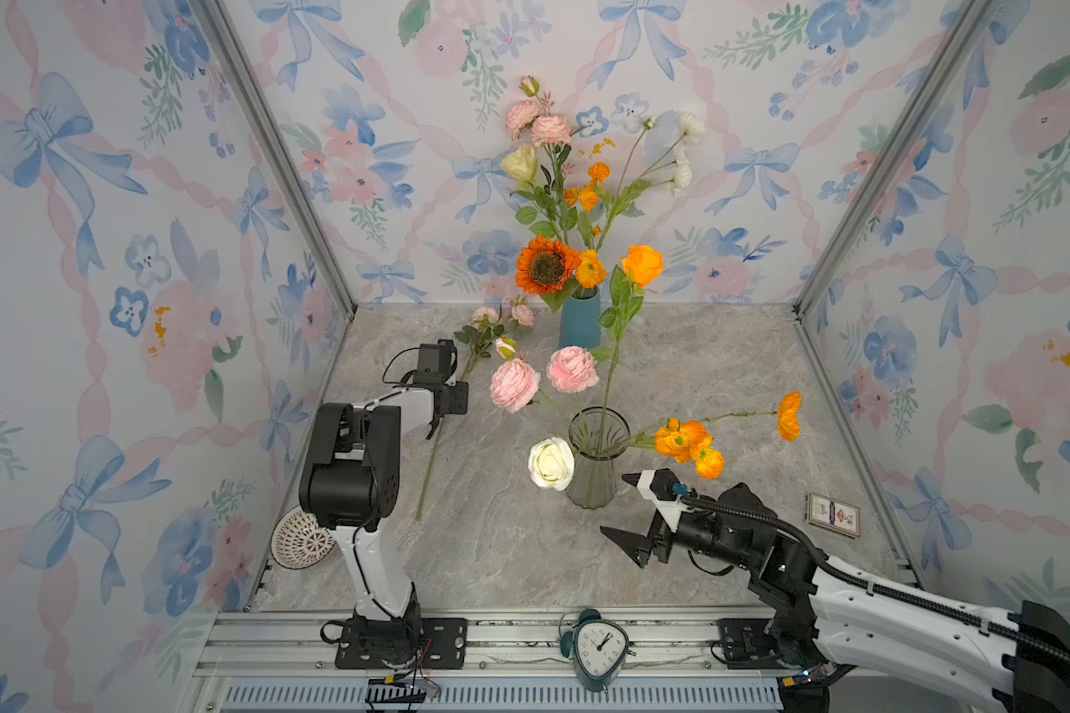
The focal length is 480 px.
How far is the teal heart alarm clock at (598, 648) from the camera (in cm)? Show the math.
Endpoints: (576, 671), (621, 626)
Actual size: about 9.2 cm
Size in pixels = sqrt((621 - 576)^2 + (671 - 626)^2) = 64 px
Depth = focal length * actual size / size in pixels = 480 * 9.2 / 64 = 69.0 cm
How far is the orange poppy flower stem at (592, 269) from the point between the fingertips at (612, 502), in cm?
36.4
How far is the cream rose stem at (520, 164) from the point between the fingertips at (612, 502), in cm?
59.8
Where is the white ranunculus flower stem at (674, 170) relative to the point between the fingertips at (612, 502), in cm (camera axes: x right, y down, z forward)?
12.7, -56.2, 11.5
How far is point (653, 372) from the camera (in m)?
1.110
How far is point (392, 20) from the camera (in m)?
0.779
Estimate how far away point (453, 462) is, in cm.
95.8
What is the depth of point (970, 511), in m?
0.773
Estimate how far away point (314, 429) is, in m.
0.539
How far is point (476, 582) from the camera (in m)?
0.823
